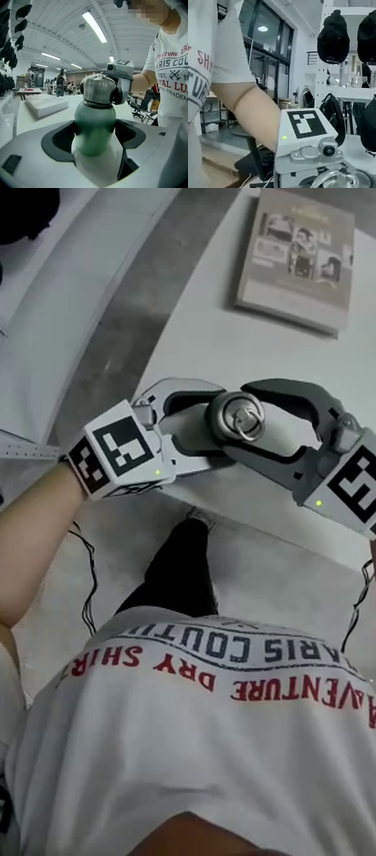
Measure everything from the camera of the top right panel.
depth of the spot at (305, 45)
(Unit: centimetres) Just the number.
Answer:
713.8
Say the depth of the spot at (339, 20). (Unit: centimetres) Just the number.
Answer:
49.8
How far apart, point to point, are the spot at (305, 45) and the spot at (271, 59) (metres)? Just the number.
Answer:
2.460
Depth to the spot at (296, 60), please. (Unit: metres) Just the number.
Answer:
6.532
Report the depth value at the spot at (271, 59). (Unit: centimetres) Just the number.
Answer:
570.6
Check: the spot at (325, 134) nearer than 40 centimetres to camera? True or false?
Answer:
true
